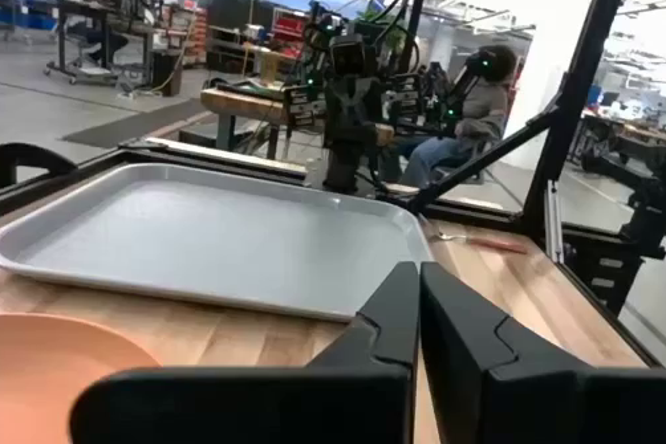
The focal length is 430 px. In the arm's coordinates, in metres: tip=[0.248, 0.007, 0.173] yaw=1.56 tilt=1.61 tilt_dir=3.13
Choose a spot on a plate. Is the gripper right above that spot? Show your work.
Plate: pixel (36, 357)
Going straight down, the gripper lands: below the image
Error right in the image ≈ -0.216 m
Error up in the image ≈ 0.144 m
Image right, in the arm's axes = (cos(yaw), sin(yaw)) = (cos(1.56), sin(1.56)) = (0.011, 1.000)
Image up, in the arm's axes = (-sin(yaw), cos(yaw)) = (-1.000, 0.011)
Move = error right × image right + error up × image up = -0.216 × (0.011, 1.000) + 0.144 × (-1.000, 0.011) = (-0.146, -0.214) m
New position = tip + move = (0.248, 0.007) + (-0.146, -0.214) = (0.102, -0.207) m
Distance to move = √((-0.146)² + (-0.214)²) = 0.259 m
Lined up (within 0.02 m)? 0.259 ≥ 0.02, so no
